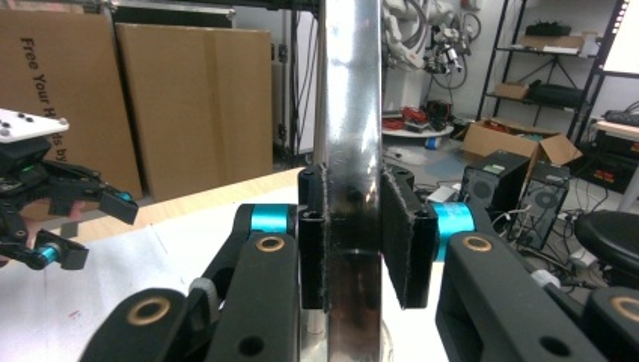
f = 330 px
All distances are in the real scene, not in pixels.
> Point 103,18 from point 517,204, distance?
2.01 metres.
> Which object, point 552,109 or point 174,41, has more distance to the camera?
Point 552,109.
> Give me the direct distance from point 623,145 to point 469,100.
1.23 metres.
